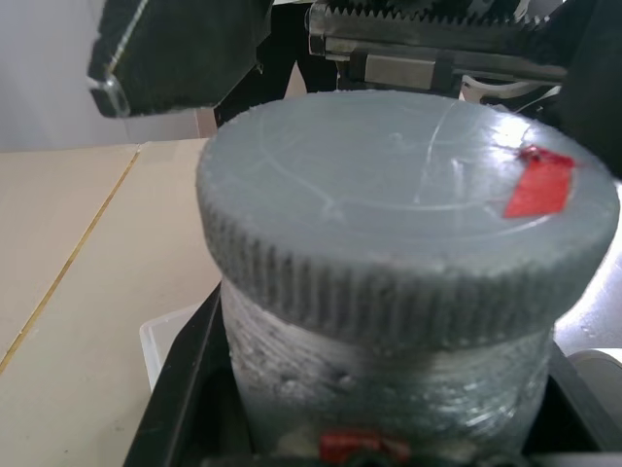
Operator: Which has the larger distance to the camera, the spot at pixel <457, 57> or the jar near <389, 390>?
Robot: The spot at pixel <457, 57>
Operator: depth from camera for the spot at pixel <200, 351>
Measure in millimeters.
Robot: Roughly 64 millimeters
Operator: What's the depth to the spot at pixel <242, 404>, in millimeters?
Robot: Roughly 63 millimeters
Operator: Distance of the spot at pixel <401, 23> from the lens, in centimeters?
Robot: Roughly 8.6 centimeters
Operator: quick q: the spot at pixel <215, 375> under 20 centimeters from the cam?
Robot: Yes
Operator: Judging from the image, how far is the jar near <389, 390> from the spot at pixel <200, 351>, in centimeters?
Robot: Roughly 3.1 centimeters
